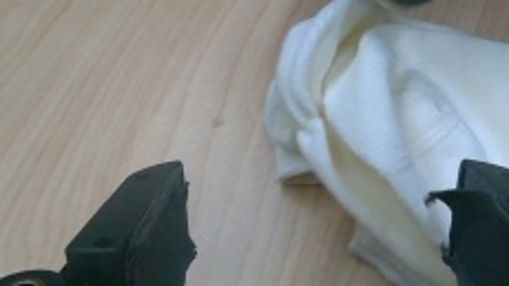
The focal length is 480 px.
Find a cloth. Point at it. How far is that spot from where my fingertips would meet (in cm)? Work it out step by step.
Where the fingertips would meet: at (333, 217), depth ≈ 11.2 cm
Cloth: at (401, 96), depth ≈ 10.6 cm
Ahead = object depth − fingertip depth = 10.6 − 11.2 = -0.6 cm
Right of the fingertips ≈ 1.5 cm
Down from the fingertips ≈ -2.7 cm
Total distance = √(ahead² + right² + down²) = √((-0.6)² + 1.5² + (-2.7)²) = 3.1 cm
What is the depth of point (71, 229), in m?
0.16
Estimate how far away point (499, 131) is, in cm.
11.3
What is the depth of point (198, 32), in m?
0.20
